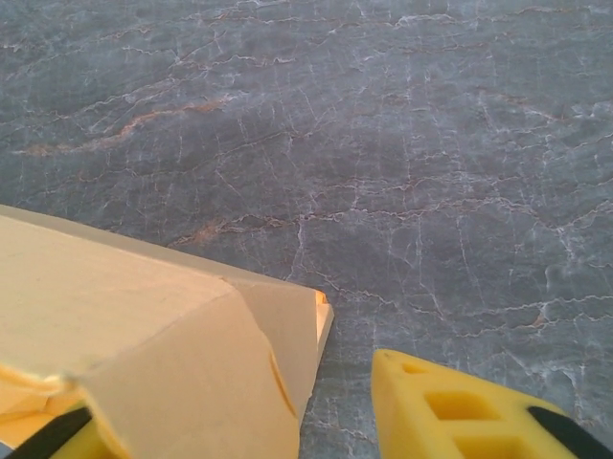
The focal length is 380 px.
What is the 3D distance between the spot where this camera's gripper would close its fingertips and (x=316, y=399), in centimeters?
11.6

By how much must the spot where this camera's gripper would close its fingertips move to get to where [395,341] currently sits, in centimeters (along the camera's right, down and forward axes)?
(4.5, 2.6, 10.6)

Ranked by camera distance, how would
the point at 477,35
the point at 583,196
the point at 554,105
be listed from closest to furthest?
1. the point at 583,196
2. the point at 554,105
3. the point at 477,35

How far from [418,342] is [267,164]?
14.3 centimetres

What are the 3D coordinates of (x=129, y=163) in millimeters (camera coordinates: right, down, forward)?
(-130, -45, 269)

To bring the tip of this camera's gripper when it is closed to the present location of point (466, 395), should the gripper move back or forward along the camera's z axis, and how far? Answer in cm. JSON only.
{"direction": "back", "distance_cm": 2.3}

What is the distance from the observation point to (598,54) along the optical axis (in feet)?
0.779

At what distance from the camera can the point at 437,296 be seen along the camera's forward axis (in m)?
0.203

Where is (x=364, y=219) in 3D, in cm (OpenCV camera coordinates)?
(3.2, -0.4, 22.5)

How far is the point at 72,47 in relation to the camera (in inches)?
12.71

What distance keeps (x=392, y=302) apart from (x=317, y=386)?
60mm

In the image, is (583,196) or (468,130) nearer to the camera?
(583,196)

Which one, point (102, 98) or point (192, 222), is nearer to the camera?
point (192, 222)

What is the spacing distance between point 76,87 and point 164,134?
10.3 centimetres

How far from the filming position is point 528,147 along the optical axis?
0.734 ft

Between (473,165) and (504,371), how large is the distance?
11.6cm

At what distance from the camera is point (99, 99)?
29.6cm

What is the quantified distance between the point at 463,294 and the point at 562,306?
0.161ft

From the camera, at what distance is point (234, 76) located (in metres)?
0.281

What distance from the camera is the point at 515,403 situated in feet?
0.214

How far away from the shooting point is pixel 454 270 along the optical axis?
0.207 m

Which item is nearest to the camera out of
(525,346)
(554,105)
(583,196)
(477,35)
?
(525,346)

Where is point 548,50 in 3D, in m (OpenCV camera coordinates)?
(0.157, -0.116, 0.244)

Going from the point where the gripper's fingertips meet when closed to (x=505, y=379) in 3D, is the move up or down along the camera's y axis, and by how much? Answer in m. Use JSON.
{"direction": "down", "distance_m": 0.041}

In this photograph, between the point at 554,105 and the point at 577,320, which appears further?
the point at 554,105

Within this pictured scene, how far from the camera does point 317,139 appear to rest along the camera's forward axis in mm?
250

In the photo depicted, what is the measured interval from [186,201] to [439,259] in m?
0.164
